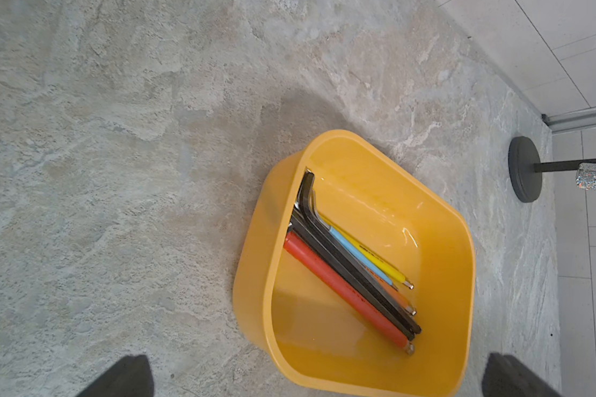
Determine how far the end effector tips are from the shallow yellow-orange plastic storage box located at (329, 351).
23.3 cm
